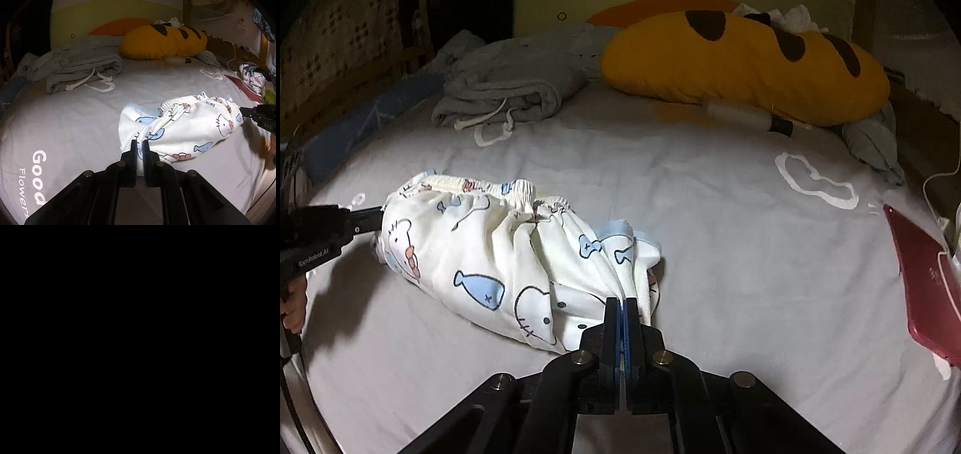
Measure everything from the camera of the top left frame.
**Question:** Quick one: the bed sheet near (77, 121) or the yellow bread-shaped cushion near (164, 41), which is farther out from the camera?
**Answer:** The yellow bread-shaped cushion

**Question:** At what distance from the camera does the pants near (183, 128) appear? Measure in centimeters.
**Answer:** 11.2 cm

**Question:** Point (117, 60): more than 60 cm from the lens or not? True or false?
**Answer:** False

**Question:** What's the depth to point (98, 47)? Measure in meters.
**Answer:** 0.555 m

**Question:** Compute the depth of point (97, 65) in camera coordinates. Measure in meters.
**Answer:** 0.306 m

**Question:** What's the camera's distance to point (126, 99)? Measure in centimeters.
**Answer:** 23.6 cm

